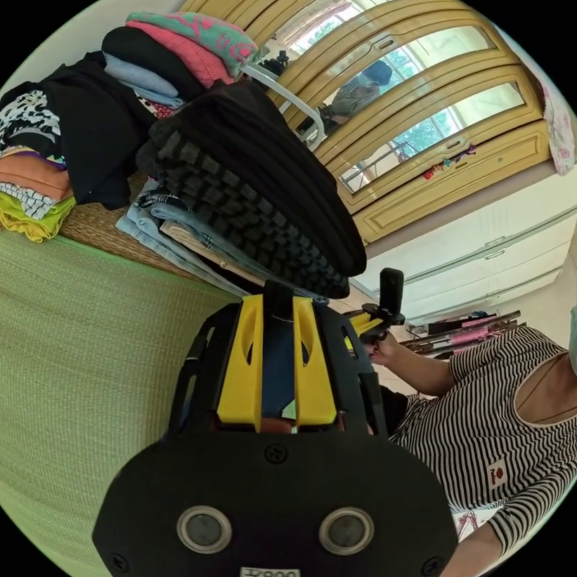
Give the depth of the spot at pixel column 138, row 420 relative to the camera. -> 219 millimetres
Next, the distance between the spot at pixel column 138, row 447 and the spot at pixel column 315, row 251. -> 446 millimetres
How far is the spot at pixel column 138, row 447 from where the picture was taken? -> 197 millimetres
